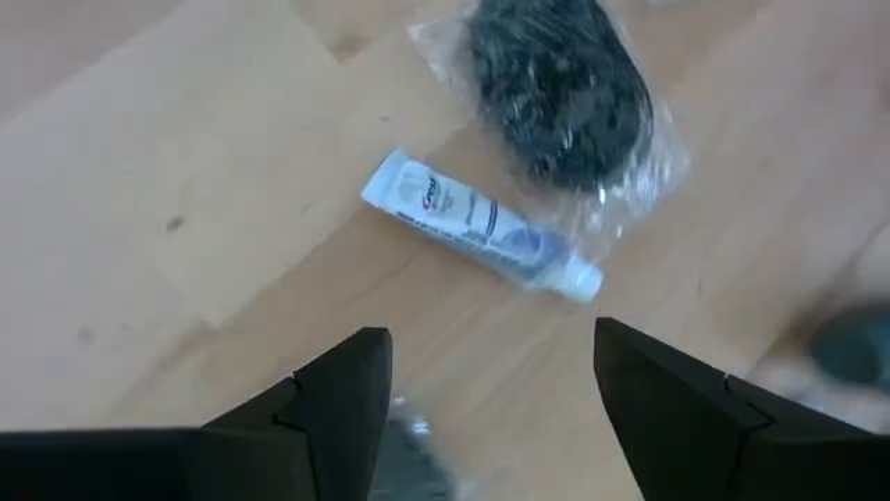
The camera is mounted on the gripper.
<question>Estimate how far the wrapped disc seen at <562, 84> sits to the left or right of the gripper tips.</question>
<answer>Just about 0.038 m to the right.</answer>
<question>Along the hand's up/down axis, how far is the white tube seen at <480, 228> from the gripper's pointing line?</question>
<answer>Looks like 0.008 m up.</answer>
<question>how far do the fingers have to go forward to get to the wrapped disc seen at <562, 84></question>
<answer>That'd be 0.108 m.</answer>
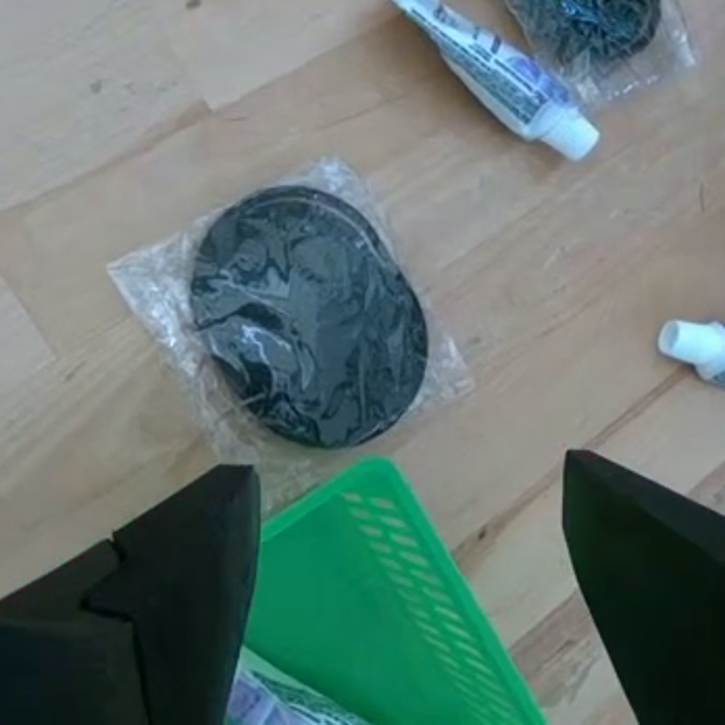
<question>Estimate how far the white tube seen at <280, 696> sits to the left or right of the gripper tips.</question>
<answer>Just about 0.032 m to the left.</answer>
<question>Along the hand's up/down axis, how far is the green tray seen at <371, 569> from the gripper's pointing line?</question>
<answer>Looks like 0.105 m down.</answer>
<question>how far do the fingers have to go forward to get to the green tray seen at <371, 569></question>
<answer>That'd be 0.113 m.</answer>
